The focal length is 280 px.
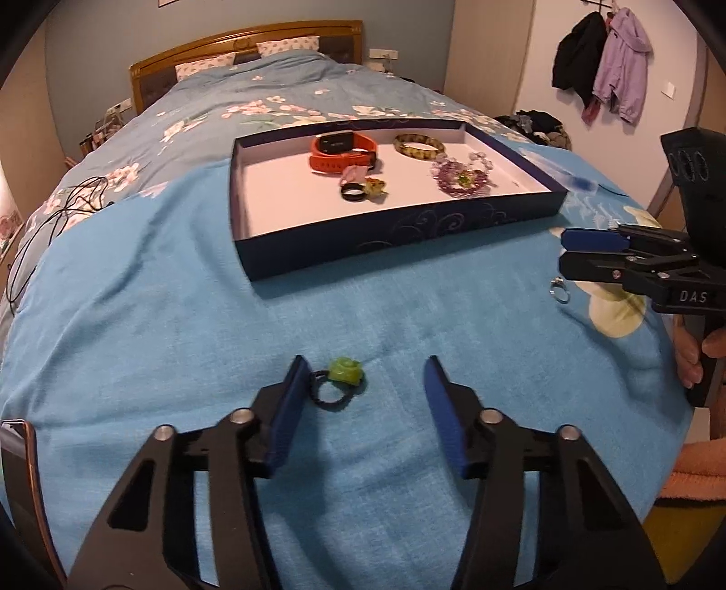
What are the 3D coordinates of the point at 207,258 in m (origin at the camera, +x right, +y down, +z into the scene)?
(-0.108, -0.023, 0.168)

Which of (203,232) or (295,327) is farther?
(203,232)

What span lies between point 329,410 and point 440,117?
0.89 metres

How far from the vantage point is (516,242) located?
0.20 m

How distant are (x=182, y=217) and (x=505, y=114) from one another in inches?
88.29

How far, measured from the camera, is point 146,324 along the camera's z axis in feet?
0.43

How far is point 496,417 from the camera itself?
7.3 centimetres

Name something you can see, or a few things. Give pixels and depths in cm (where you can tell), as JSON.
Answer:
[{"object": "silver ring", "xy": [559, 290]}, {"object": "light blue blanket", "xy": [181, 341], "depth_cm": 12.9}, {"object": "green flower", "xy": [338, 376], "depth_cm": 12.0}, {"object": "dark blue tray", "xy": [408, 236], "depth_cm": 18.3}, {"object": "bangle", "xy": [418, 146]}, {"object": "orange watch", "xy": [340, 151]}]

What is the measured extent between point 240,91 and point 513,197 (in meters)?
1.21

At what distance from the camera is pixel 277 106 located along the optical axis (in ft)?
2.09

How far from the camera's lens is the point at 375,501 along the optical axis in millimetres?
90

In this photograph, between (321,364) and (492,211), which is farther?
(492,211)

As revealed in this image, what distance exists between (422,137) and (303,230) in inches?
10.01

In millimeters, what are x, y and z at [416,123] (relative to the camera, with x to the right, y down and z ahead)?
(64, -214, 303)

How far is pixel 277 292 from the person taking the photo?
0.15 metres

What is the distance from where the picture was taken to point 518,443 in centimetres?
6.1

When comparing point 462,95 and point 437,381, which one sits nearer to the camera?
point 437,381

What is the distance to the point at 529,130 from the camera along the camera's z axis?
124.6cm
